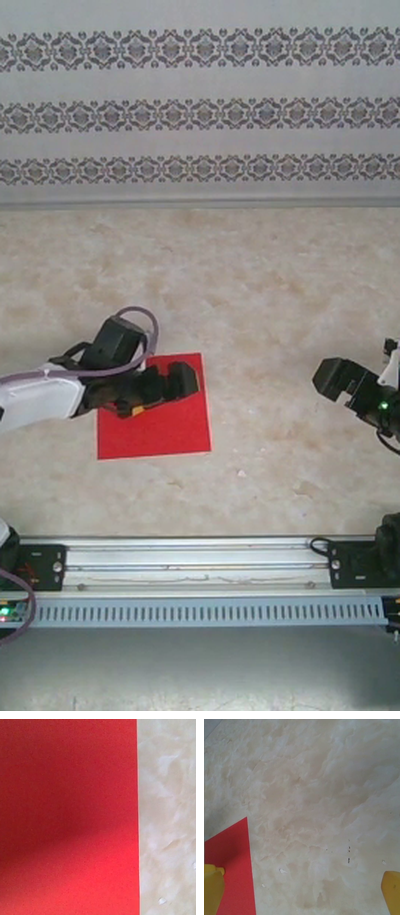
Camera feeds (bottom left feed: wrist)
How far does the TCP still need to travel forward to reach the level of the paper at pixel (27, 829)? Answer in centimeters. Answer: 2.0 cm
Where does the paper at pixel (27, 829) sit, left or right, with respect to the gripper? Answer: left
